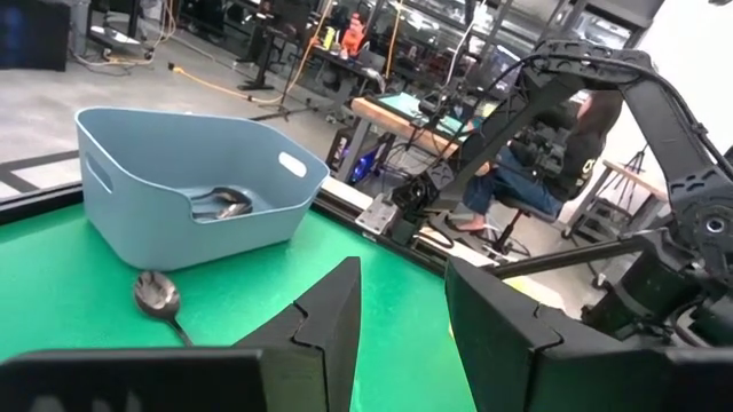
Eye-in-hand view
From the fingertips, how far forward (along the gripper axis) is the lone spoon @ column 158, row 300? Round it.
20 cm more.
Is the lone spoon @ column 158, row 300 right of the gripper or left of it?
Easy: left.
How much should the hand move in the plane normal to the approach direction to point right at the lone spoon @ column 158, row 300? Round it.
Move 21 cm left and 15 cm down.
